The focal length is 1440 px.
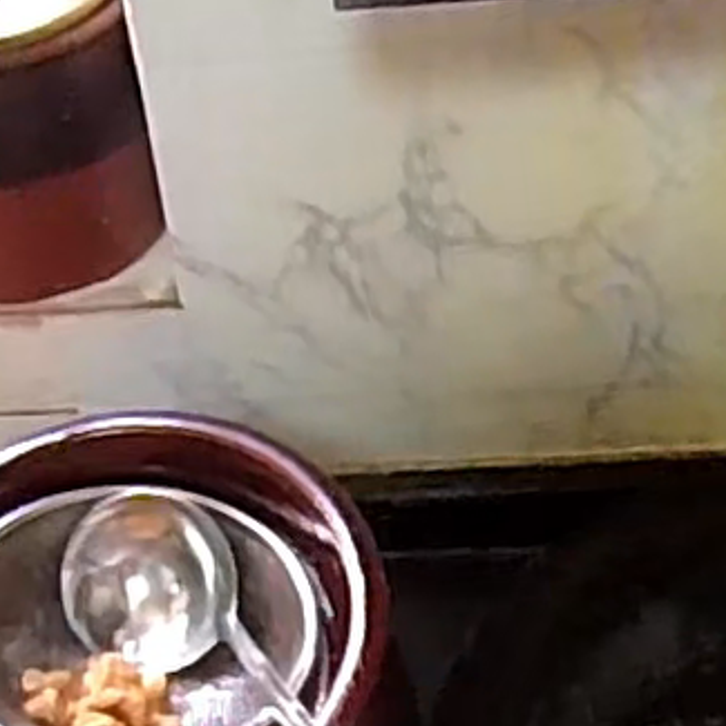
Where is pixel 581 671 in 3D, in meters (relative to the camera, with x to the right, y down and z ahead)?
(0.094, 0.132, 0.614)

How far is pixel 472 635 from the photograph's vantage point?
23.80 inches

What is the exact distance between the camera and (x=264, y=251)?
2.129 feet

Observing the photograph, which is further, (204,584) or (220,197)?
(220,197)

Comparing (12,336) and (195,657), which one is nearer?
(195,657)

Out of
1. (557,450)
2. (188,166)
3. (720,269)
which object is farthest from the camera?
(557,450)

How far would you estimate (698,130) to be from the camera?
61.7 centimetres

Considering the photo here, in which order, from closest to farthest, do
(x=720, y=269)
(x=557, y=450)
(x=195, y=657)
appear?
(x=195, y=657), (x=720, y=269), (x=557, y=450)

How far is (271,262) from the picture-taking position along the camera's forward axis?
65.3 centimetres

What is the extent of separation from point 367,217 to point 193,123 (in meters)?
0.090

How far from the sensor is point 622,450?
29.99 inches

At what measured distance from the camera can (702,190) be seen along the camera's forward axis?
64.1 cm

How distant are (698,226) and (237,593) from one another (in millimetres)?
267

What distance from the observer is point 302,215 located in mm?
637

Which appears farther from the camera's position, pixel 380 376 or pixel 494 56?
pixel 380 376

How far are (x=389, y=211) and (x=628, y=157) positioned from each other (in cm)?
10.3

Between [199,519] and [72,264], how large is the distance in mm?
161

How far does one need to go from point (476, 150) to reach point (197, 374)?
0.185 metres

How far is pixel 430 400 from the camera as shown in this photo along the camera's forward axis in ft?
2.392

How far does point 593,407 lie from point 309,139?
225 mm

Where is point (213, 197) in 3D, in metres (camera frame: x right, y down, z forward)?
(-0.065, -0.071, 0.625)

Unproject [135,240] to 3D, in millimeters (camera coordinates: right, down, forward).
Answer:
(-104, -55, 654)

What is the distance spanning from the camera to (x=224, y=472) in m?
0.566
